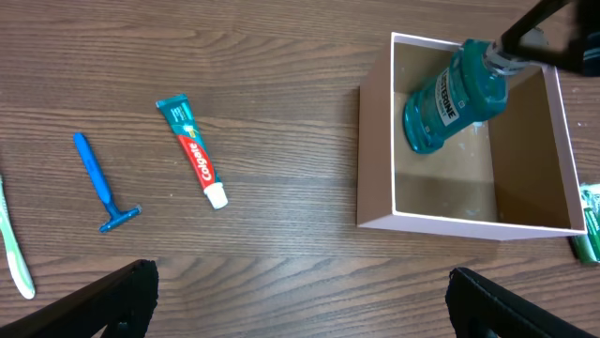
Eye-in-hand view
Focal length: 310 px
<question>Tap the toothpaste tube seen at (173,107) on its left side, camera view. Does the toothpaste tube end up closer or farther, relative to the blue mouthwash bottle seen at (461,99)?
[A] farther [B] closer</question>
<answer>[B]</answer>
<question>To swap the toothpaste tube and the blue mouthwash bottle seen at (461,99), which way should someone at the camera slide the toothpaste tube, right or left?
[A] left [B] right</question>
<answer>[B]</answer>
